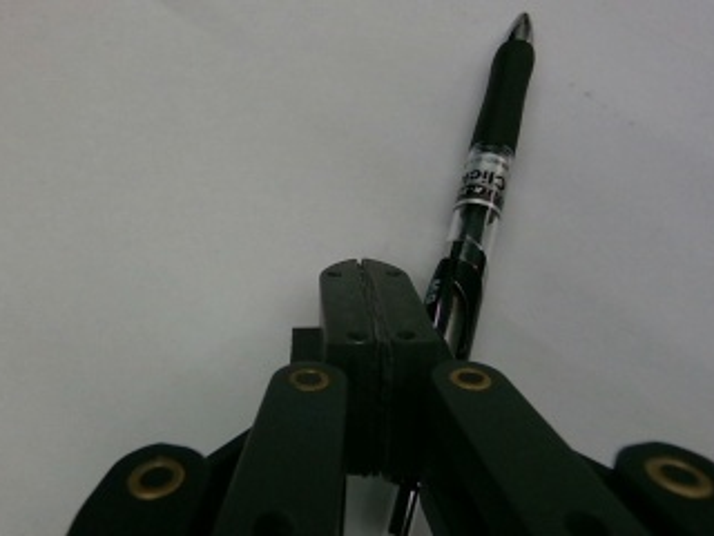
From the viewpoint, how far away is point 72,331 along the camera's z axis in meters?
0.11

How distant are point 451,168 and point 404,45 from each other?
1.83 inches

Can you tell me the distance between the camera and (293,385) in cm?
6.8

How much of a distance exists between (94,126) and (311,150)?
0.206 feet

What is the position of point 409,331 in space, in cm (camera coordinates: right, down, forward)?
(0.8, 1.0, 7.9)

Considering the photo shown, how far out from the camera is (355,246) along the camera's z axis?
125mm

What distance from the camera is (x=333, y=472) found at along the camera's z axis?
5.3cm

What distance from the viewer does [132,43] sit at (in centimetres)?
14.6

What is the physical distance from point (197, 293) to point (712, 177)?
143 mm

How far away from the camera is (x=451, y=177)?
5.33 inches

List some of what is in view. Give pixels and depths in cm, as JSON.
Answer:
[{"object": "black pen", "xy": [487, 184], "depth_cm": 12.8}]

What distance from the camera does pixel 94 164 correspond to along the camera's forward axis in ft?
0.42

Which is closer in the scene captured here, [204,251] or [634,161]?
[204,251]

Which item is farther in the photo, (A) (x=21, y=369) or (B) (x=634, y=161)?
(B) (x=634, y=161)

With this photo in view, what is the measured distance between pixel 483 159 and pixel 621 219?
0.04 m

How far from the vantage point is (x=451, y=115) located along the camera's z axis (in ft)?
0.47

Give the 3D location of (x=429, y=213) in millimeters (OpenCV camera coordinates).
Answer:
(19, -14, 130)

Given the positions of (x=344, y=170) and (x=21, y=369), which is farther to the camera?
(x=344, y=170)
